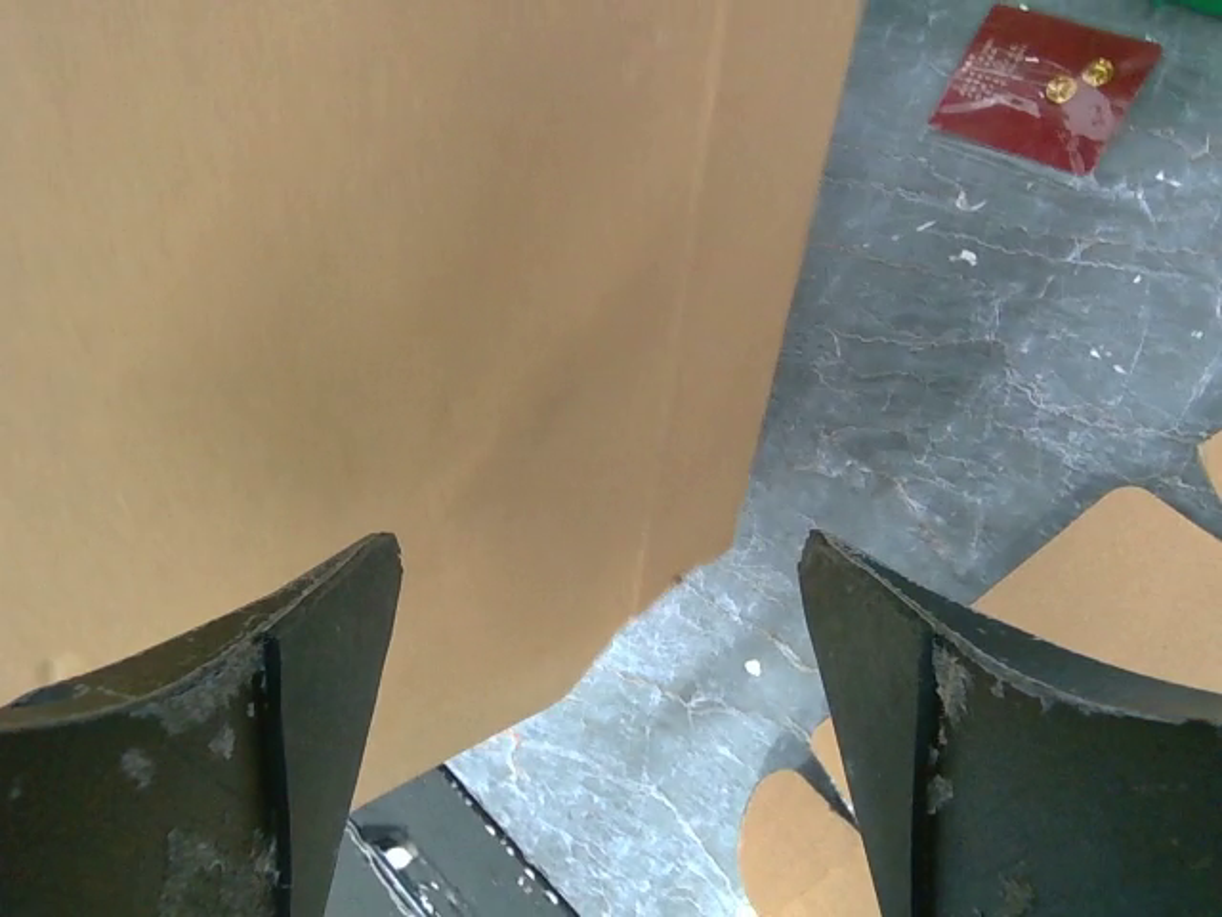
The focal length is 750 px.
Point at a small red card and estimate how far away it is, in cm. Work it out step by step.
Position in the image: (1041, 90)
Edges: (963, 61), (1125, 111)
Size in the image = √((1125 − 963)² + (111 − 61)²) = 170 px
Real size ≈ 6.9 cm
Distance = focal length × real size / size in the image = 750 × 6.9 / 170 = 30.4 cm
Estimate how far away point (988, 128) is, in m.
0.32
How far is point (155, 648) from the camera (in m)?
0.09
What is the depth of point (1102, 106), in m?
0.31
